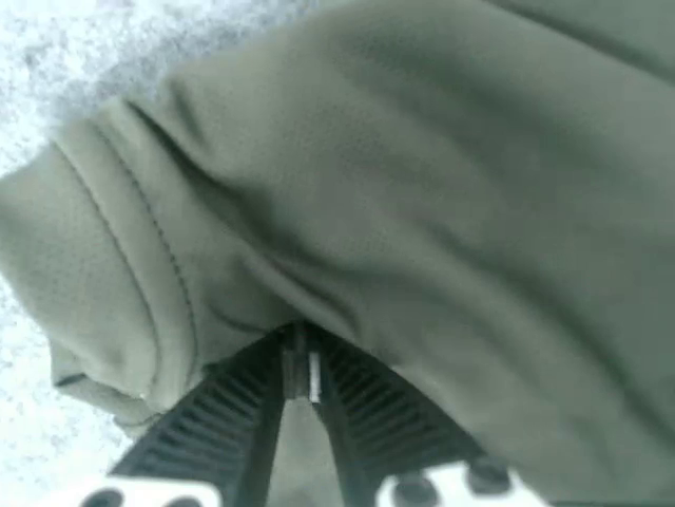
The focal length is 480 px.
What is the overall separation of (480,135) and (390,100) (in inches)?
1.07

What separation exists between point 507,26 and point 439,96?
0.023 metres

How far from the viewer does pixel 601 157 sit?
133mm

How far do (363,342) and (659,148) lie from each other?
100 mm

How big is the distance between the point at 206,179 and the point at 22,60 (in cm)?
4.9

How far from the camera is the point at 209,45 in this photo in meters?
0.107

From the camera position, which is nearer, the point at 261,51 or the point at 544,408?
the point at 261,51

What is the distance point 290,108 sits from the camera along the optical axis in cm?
12.7

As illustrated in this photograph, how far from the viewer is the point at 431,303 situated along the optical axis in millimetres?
145

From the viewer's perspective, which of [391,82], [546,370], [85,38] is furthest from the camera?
[546,370]

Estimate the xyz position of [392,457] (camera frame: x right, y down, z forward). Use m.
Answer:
(0.012, 0.044, 0.104)

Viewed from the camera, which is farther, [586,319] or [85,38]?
[586,319]

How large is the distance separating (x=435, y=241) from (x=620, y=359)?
0.233ft

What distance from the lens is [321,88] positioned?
4.97 inches

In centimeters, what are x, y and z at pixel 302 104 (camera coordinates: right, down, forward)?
(-0.9, -4.0, 12.7)

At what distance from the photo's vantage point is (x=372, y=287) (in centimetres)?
14.4

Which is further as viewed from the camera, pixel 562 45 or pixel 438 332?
pixel 438 332

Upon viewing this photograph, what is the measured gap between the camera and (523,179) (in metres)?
0.136

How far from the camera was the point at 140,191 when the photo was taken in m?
0.130

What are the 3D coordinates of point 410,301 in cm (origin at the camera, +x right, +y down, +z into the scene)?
(2.3, 1.4, 14.5)

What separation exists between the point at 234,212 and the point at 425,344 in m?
0.071

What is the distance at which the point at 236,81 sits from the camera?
0.126 meters

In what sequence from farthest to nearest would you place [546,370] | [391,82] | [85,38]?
[546,370] > [391,82] > [85,38]
